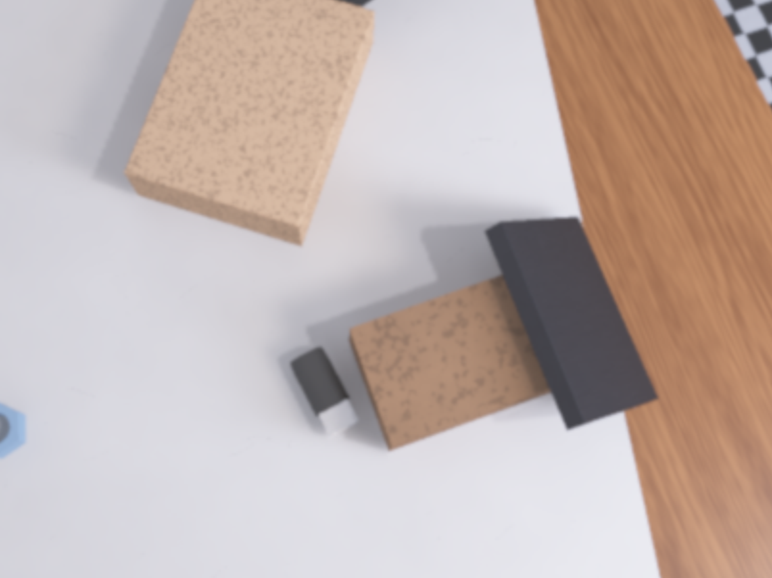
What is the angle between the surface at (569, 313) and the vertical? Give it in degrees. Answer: 48
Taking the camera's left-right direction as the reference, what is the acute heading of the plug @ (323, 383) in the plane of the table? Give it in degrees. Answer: 61
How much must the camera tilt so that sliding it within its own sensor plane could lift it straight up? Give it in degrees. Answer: 76
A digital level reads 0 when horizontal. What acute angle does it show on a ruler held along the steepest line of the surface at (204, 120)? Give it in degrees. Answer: 0
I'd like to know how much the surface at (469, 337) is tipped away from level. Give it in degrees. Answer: 0
